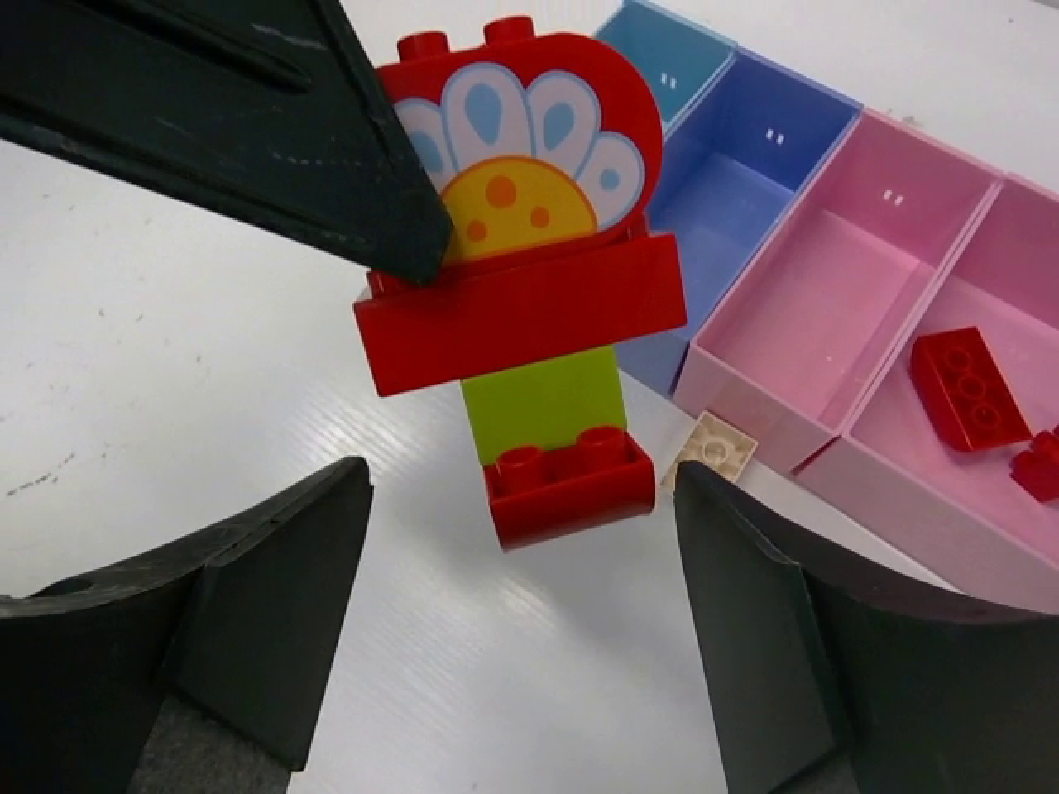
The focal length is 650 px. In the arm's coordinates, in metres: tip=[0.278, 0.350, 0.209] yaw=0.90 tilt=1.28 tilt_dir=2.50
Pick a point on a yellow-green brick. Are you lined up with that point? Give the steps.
Yellow-green brick: pixel (546, 397)
Where the gripper would land, going straight down: (518, 475)
Error right in the picture ≈ 0.008 m
Error up in the picture ≈ 0.010 m
Picture right, in the arm's axes = (cos(yaw), sin(yaw)) = (cos(0.90), sin(0.90)) = (0.622, 0.783)
Picture up, in the arm's axes = (-sin(yaw), cos(yaw)) = (-0.783, 0.622)
Move = error right × picture right + error up × picture up = 0.008 × (0.622, 0.783) + 0.010 × (-0.783, 0.622) = (-0.003, 0.012) m
Target = tip + move = (0.278, 0.350) + (-0.003, 0.012) = (0.275, 0.362) m
Length of the move = √((-0.003)² + 0.012²) = 0.012 m
Lined up (within 0.02 m)? 0.012 < 0.02, so yes
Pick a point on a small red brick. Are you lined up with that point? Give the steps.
Small red brick: pixel (571, 480)
Where the gripper would land, going straight down: (518, 475)
Error right in the picture ≈ 0.012 m
Error up in the picture ≈ -0.006 m
Picture right, in the arm's axes = (cos(yaw), sin(yaw)) = (cos(0.90), sin(0.90)) = (0.622, 0.783)
Picture up, in the arm's axes = (-sin(yaw), cos(yaw)) = (-0.783, 0.622)
Move = error right × picture right + error up × picture up = 0.012 × (0.622, 0.783) + (-0.006) × (-0.783, 0.622) = (0.012, 0.006) m
Target = tip + move = (0.278, 0.350) + (0.012, 0.006) = (0.290, 0.356) m
Length of the move = √(0.012² + 0.006²) = 0.013 m
Lined up (within 0.02 m)? 0.013 < 0.02, so yes
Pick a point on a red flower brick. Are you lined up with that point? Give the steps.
Red flower brick: pixel (522, 149)
Where the gripper would land, going straight down: (518, 475)
Error right in the picture ≈ 0.006 m
Error up in the picture ≈ 0.046 m
Picture right, in the arm's axes = (cos(yaw), sin(yaw)) = (cos(0.90), sin(0.90)) = (0.622, 0.783)
Picture up, in the arm's axes = (-sin(yaw), cos(yaw)) = (-0.783, 0.622)
Move = error right × picture right + error up × picture up = 0.006 × (0.622, 0.783) + 0.046 × (-0.783, 0.622) = (-0.032, 0.033) m
Target = tip + move = (0.278, 0.350) + (-0.032, 0.033) = (0.246, 0.383) m
Length of the move = √((-0.032)² + 0.033²) = 0.046 m
Lined up (within 0.02 m)? 0.046 ≥ 0.02, so no
